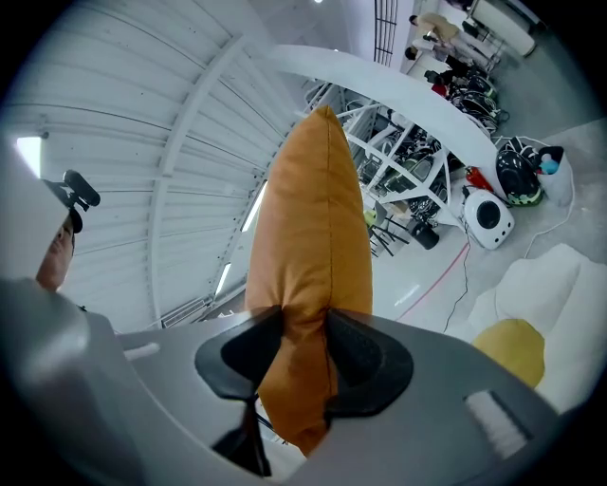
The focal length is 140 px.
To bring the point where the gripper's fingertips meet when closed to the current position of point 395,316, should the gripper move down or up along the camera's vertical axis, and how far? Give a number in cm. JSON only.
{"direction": "down", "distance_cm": 73.4}

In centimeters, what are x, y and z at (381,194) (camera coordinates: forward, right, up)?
(249.2, 140.6, 82.0)

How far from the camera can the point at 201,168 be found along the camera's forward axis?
1.615 m

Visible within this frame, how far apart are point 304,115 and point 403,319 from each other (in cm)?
212.1

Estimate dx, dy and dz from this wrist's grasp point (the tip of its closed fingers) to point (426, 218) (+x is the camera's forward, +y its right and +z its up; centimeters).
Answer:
(135.2, 145.1, 28.3)

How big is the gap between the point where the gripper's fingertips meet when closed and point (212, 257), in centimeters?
382.7

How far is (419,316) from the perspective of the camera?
0.933 metres

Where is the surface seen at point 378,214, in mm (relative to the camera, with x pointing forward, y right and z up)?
(2046, 1086, 344)

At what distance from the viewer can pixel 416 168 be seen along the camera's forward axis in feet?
3.512

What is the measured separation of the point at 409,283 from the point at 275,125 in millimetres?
3090

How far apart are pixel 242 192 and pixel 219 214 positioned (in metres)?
0.630

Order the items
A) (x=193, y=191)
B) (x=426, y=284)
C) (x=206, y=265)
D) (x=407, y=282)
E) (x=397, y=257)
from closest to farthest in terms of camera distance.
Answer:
(x=426, y=284) < (x=407, y=282) < (x=193, y=191) < (x=397, y=257) < (x=206, y=265)

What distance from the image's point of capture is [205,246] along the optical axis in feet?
8.781

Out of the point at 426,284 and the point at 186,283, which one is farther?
the point at 186,283

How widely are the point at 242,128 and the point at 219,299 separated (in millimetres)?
4801

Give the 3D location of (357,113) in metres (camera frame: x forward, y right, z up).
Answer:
(1.086, 0.476, 1.180)

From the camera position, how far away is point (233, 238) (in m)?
3.371

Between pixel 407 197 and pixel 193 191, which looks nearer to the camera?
pixel 407 197

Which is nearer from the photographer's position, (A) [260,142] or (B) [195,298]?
(A) [260,142]

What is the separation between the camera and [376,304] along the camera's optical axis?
169.8 centimetres

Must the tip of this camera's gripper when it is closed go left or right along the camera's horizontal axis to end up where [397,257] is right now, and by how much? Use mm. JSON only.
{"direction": "right", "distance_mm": 1405}

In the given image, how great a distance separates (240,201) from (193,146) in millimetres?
1542

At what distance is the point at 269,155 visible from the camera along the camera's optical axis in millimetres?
2594

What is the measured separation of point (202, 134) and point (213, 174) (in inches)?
25.24

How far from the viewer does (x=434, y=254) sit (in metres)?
1.235

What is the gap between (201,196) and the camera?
1907 millimetres

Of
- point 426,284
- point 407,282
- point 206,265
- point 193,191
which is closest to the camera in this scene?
point 426,284
